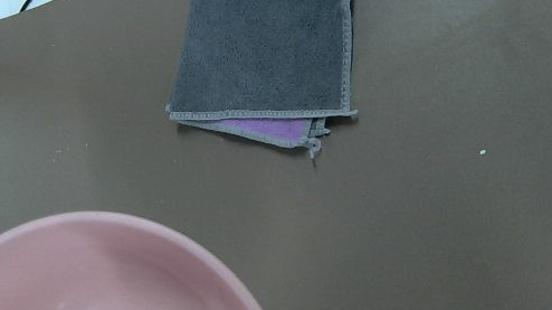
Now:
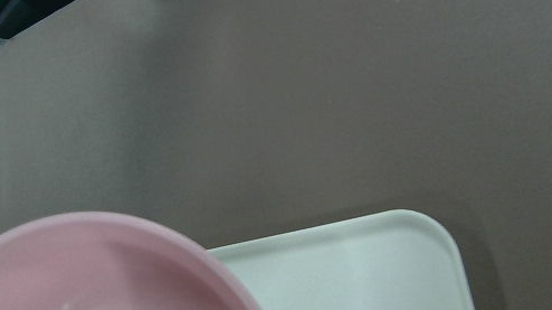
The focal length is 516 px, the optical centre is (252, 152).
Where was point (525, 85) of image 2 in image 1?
hidden
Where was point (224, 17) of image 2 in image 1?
out of view
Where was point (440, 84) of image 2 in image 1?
hidden
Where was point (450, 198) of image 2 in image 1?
out of view
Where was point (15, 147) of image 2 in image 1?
out of view
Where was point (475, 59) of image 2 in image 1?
hidden
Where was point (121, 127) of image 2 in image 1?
out of view
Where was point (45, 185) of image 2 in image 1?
out of view
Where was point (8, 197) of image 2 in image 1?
out of view
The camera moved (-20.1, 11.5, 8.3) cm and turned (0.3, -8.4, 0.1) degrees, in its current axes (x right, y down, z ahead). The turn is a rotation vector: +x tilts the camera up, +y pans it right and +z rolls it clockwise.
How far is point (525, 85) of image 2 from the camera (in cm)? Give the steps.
Match in image 1: hidden, so can't triangulate
Depth: about 31.3 cm
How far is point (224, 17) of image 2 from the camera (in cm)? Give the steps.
Match in image 1: out of view, so can't triangulate
Depth: about 43.3 cm
